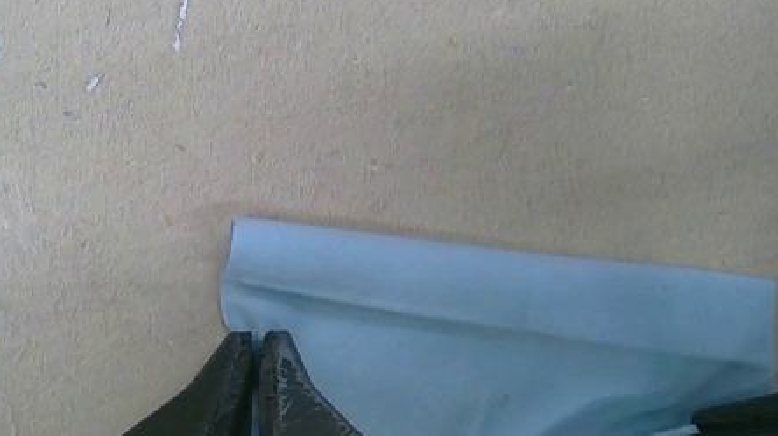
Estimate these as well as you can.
[request] Is the blue cloth at pixel (514, 351) right of the gripper or left of it?
(A) right
(B) left
[reply] A
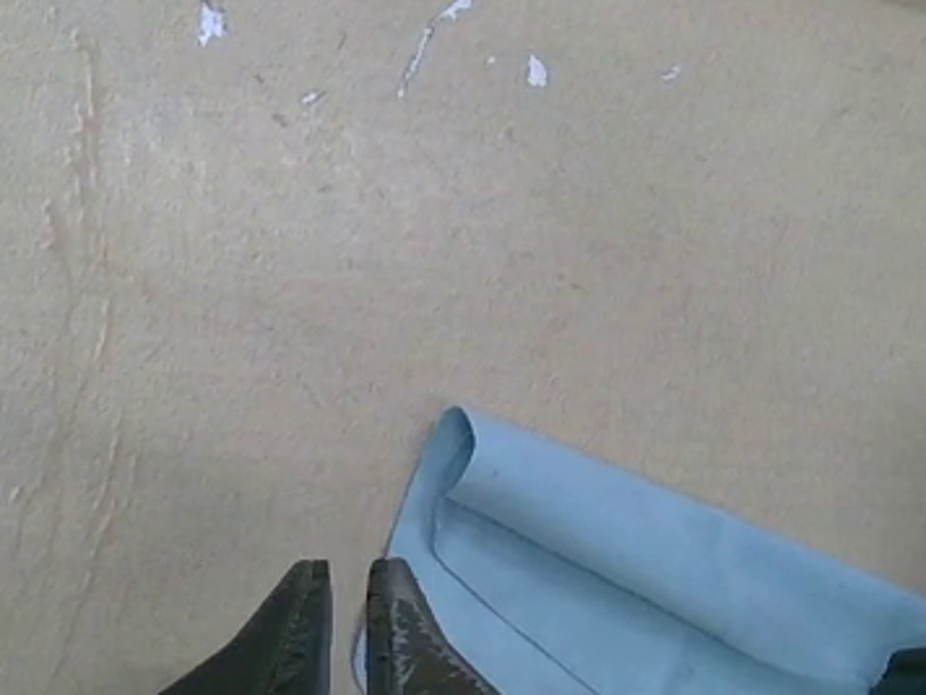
[request] Is the light blue square cloth at pixel (654, 613) right of the gripper or left of it?
(A) right
(B) left
[reply] A
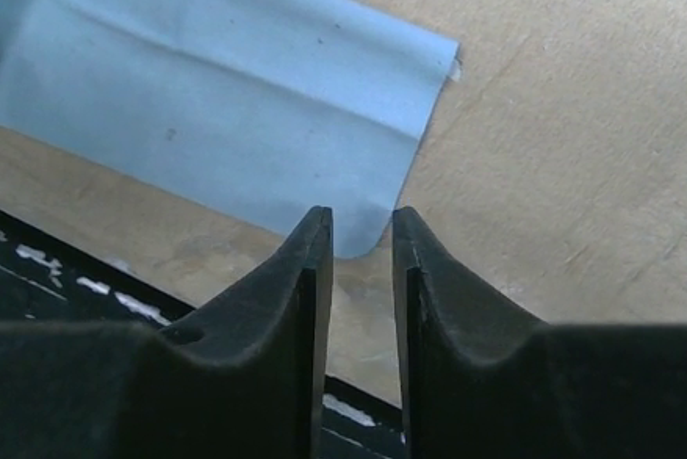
[request] Is the cloth at pixel (187, 85) right of the gripper or left of it?
(A) right
(B) left
[reply] B
